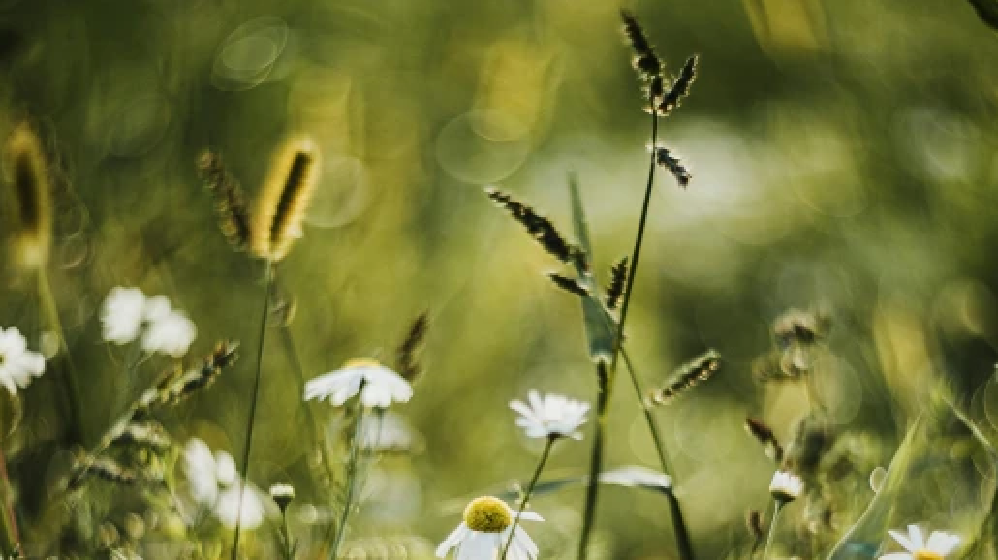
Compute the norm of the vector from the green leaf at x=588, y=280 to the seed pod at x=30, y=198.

130 millimetres.

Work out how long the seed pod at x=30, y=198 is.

34 millimetres.

